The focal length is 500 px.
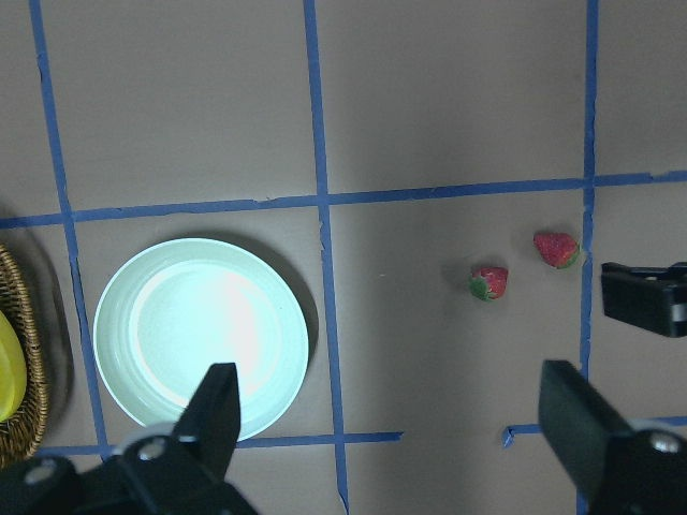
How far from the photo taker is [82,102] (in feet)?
1.460

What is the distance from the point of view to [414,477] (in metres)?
0.491

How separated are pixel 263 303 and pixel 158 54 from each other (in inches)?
9.36

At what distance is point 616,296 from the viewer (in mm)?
288

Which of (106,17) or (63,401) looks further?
(63,401)

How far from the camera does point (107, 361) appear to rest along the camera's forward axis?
0.458 m

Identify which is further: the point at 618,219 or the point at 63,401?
the point at 63,401

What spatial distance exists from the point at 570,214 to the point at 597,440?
14.80 inches

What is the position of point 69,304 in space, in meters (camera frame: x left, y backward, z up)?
(0.268, -0.474, -0.046)

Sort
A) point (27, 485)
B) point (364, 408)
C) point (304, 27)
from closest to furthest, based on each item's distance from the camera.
point (27, 485) → point (304, 27) → point (364, 408)

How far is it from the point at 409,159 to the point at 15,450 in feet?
1.507

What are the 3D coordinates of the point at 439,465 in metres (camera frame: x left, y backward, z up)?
(-0.085, -0.488, -0.203)

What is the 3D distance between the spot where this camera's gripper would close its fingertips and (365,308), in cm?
30.7

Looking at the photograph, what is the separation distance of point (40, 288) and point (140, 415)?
15.3cm

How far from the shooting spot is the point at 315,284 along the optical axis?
0.464 meters

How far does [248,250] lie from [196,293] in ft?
0.203

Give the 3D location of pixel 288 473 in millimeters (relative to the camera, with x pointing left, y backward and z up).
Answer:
(63, -495, -215)

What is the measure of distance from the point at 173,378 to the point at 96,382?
0.080m

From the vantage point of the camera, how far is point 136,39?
1.429 feet

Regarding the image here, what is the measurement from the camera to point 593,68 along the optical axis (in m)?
0.431

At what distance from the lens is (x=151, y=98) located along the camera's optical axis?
1.454 ft

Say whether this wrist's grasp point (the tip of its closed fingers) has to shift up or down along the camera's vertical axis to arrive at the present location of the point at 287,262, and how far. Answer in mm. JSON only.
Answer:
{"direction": "up", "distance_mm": 33}

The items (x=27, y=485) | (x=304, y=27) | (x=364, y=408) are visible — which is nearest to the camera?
(x=27, y=485)

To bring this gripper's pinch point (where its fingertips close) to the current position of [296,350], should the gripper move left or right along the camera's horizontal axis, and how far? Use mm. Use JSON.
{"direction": "left", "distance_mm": 62}

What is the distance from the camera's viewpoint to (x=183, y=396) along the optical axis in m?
0.477

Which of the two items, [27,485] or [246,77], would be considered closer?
[27,485]

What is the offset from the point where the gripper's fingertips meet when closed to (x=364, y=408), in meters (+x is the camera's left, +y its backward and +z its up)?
(0.000, -0.322, -0.107)
